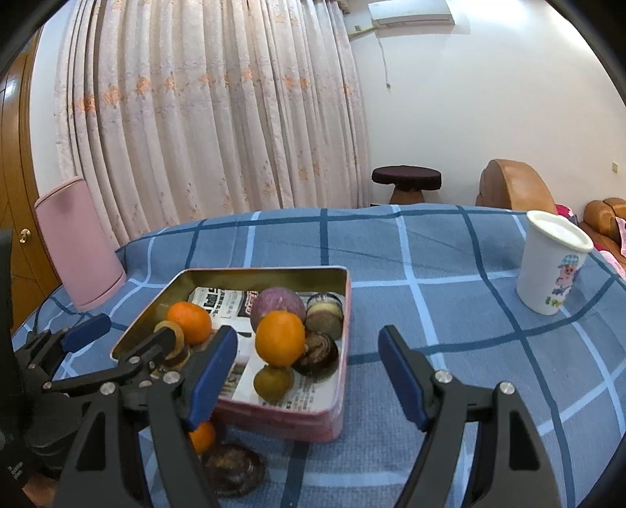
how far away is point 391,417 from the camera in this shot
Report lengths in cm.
It's about 13.4 cm away.
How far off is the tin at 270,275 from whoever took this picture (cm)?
Roughly 25.0 cm.
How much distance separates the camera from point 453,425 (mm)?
It's roughly 47 mm from the lens.
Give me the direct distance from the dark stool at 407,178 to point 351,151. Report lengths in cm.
62.3 cm or so.
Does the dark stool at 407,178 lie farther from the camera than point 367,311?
yep
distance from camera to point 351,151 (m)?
About 2.011 m from the camera.
